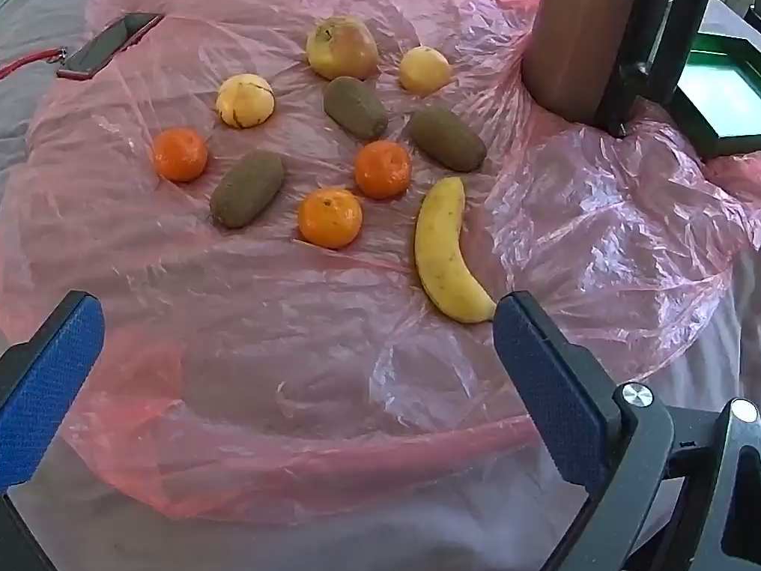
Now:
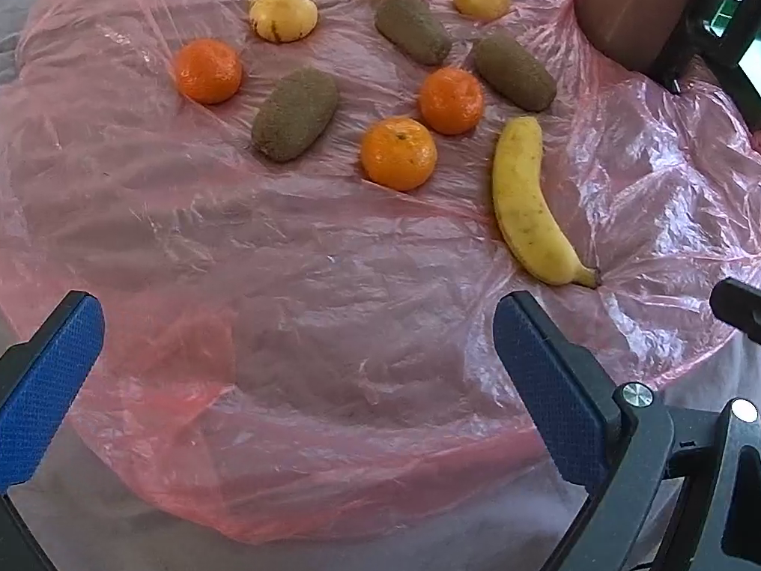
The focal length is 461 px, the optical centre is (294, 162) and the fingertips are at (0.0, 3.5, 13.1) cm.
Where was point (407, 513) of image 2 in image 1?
[306, 508]
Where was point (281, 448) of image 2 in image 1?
[206, 444]
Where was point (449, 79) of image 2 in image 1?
[376, 152]
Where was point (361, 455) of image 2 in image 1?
[269, 454]
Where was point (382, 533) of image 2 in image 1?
[284, 524]
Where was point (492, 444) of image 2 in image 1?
[386, 454]
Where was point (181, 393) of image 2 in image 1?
[139, 404]
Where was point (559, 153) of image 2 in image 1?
[480, 207]
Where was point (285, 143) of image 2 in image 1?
[234, 213]
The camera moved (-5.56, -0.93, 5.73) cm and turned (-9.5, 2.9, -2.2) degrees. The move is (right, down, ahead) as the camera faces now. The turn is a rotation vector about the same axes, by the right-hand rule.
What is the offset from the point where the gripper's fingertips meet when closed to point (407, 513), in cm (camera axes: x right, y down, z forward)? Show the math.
Same point in image 1: (306, 508)
Lens distortion: too large to triangulate
Depth by eye ~ 15.0 cm
Right of the camera ~ 4.8 cm
Down from the camera ~ 15.0 cm
Offset = (right, down, depth) - fingertips = (4.8, 15.0, 15.0) - (0.0, 3.5, 13.1) = (4.8, 11.5, 1.9) cm
Would closing now pinch that exact spot? no
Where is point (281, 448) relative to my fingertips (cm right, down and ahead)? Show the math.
Same point in image 1: (206, 444)
Lens distortion: too large to triangulate
Depth by eye ~ 16.9 cm
Right of the camera ~ -0.6 cm
Down from the camera ~ 12.2 cm
Offset = (right, down, depth) - fingertips = (-0.6, 12.2, 16.9) - (0.0, 3.5, 13.1) = (-0.6, 8.7, 3.8) cm
Would closing now pinch that exact spot? no
